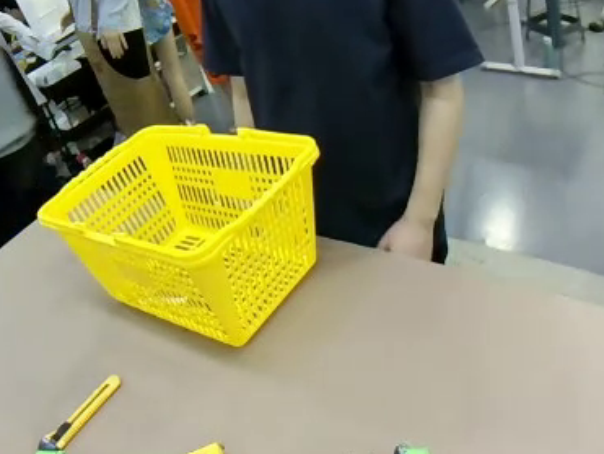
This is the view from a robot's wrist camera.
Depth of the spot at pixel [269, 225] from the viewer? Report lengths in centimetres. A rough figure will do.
71cm

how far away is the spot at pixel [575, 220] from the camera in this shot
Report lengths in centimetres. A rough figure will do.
222cm

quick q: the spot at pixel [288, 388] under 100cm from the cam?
yes

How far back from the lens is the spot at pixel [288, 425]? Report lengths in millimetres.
636mm

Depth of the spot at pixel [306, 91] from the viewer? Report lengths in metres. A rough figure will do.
0.87m

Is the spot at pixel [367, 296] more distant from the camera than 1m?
no

